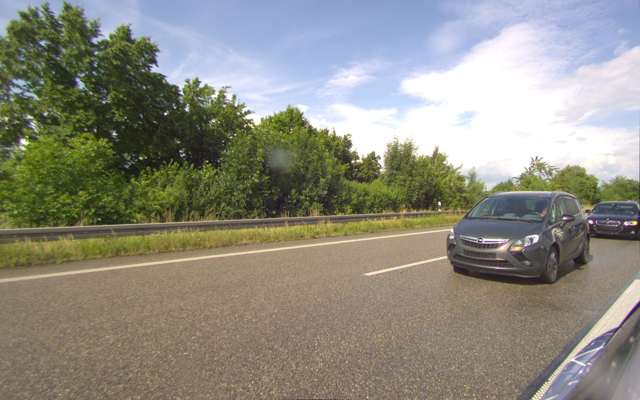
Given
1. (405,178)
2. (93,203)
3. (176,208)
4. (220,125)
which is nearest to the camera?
(93,203)

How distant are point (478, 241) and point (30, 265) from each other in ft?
30.4

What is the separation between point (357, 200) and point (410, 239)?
784 centimetres

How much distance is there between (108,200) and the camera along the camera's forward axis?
410 inches

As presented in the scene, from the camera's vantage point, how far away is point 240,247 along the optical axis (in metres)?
9.86

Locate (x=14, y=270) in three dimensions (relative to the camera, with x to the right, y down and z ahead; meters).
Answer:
(-6.03, 1.44, 6.62)

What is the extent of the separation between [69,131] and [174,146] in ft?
17.6

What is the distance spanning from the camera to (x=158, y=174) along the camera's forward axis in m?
14.6

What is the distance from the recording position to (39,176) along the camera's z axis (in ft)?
33.1

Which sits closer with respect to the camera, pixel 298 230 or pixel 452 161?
pixel 298 230

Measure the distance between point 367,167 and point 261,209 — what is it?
15434 mm

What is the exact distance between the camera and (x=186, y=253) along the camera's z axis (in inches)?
345

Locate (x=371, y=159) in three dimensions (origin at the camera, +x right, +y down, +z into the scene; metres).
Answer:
(5.28, -3.37, 31.35)

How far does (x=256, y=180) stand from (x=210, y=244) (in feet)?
17.2

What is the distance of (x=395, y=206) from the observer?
2121cm

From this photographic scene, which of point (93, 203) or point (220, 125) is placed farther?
point (220, 125)

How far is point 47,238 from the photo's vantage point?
7.89 metres

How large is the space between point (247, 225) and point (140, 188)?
203 inches

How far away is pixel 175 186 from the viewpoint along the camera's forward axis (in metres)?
13.4

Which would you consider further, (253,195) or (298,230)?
(253,195)

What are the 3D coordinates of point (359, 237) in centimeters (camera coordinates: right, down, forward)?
(160, 148, 1225)

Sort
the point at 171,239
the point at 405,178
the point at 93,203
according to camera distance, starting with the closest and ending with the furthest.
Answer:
the point at 171,239
the point at 93,203
the point at 405,178

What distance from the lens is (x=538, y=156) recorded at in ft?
188
